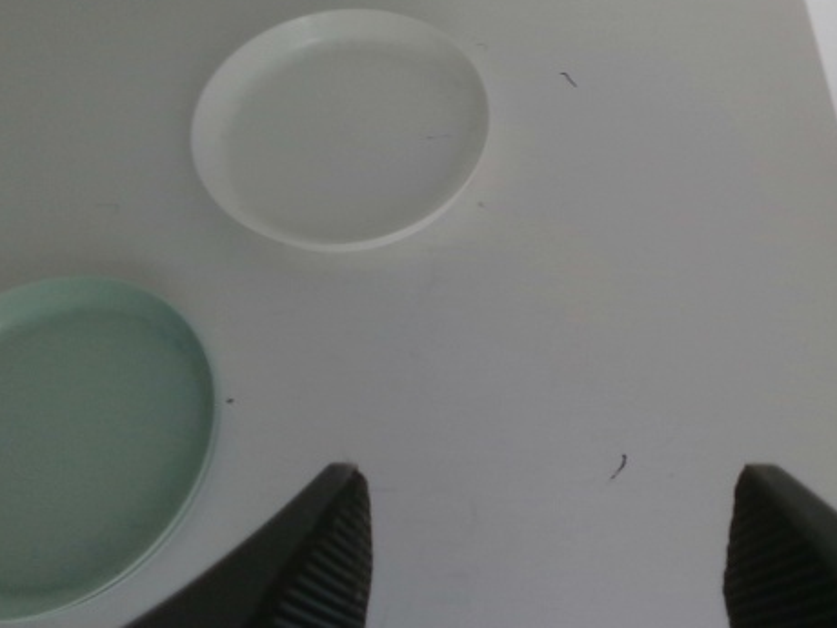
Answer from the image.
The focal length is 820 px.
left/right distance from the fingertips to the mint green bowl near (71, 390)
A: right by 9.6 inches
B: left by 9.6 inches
B

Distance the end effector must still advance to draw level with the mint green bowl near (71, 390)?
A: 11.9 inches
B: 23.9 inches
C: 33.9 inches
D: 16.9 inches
A

